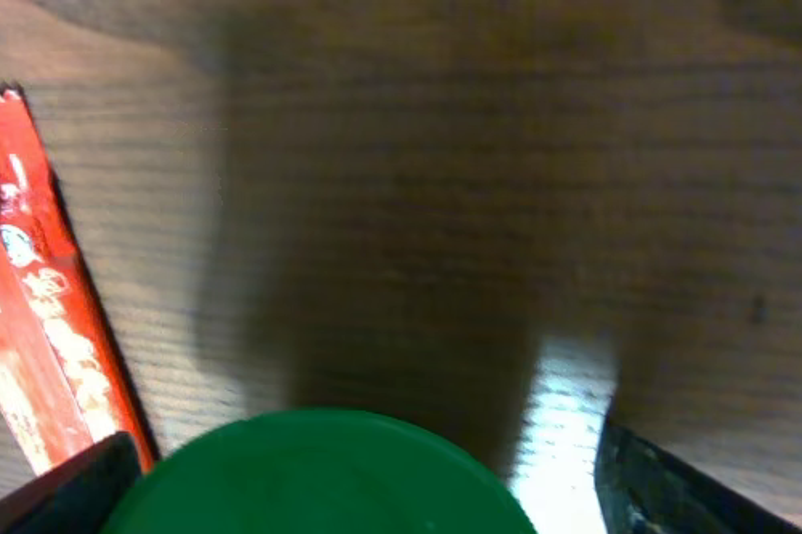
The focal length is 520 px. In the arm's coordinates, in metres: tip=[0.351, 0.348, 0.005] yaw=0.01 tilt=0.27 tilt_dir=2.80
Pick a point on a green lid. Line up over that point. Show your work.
Green lid: pixel (307, 494)
Going straight down, the gripper lands at: (359, 477)
Error right in the image ~ -0.004 m
Error up in the image ~ 0.009 m, after correcting for the viewing angle (in raw pixels, the point is below the landing spot)
Image right, in the arm's axes = (cos(yaw), sin(yaw)) = (cos(0.01), sin(0.01)) = (1.000, 0.010)
Image up, in the arm's axes = (-sin(yaw), cos(yaw)) = (-0.010, 1.000)
Move = error right * image right + error up * image up = -0.004 * (1.000, 0.010) + 0.009 * (-0.010, 1.000) = (-0.004, 0.009) m
Target = tip + move = (0.351, 0.348) + (-0.004, 0.009) = (0.347, 0.357) m
Distance to move = sqrt((-0.004)**2 + 0.009**2) = 0.010 m
Lined up already (within 0.02 m)? 0.010 < 0.02, so yes
